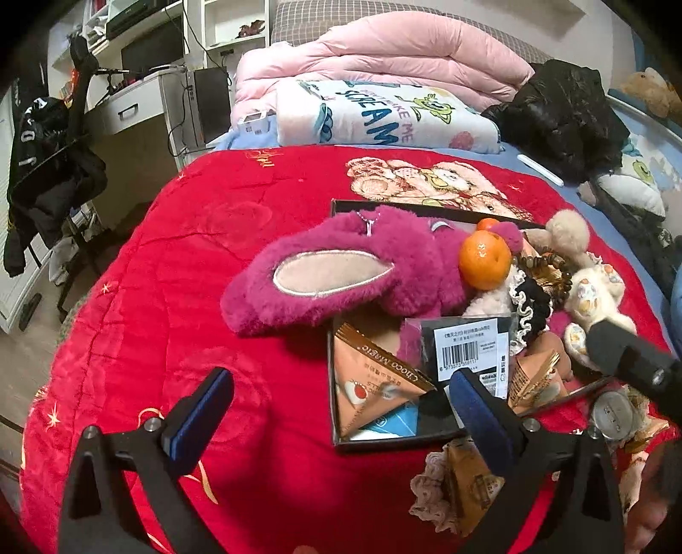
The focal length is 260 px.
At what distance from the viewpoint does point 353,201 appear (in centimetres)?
24.9

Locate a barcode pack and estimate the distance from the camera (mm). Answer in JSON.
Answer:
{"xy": [466, 353], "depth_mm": 139}

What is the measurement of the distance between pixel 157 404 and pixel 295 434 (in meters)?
0.11

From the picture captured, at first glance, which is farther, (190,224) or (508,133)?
(508,133)

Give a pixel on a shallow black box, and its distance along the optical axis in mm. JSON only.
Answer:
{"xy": [396, 443], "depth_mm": 117}

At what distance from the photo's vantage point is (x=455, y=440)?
118 millimetres

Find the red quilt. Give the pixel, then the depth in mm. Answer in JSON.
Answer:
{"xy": [192, 264], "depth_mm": 237}

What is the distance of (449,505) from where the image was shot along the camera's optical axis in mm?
99

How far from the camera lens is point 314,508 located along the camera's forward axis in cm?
10.9

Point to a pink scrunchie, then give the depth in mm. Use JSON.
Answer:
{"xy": [431, 494], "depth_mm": 107}

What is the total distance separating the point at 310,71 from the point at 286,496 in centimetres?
109.3

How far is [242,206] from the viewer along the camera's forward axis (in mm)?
311

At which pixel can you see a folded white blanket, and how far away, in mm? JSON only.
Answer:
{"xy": [383, 113], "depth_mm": 483}

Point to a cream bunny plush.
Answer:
(594,298)

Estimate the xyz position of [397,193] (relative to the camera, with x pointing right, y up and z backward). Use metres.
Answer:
(0.078, 0.140, -0.345)

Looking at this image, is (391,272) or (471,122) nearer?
(391,272)

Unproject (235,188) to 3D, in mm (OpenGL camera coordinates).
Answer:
(-161, 157, -347)

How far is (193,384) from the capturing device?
6.17 inches

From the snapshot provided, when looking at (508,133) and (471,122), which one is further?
(508,133)

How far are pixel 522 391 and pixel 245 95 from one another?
1.08 metres

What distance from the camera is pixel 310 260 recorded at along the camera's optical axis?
5.40 inches

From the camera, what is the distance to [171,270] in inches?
9.10

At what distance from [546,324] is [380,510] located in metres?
0.18
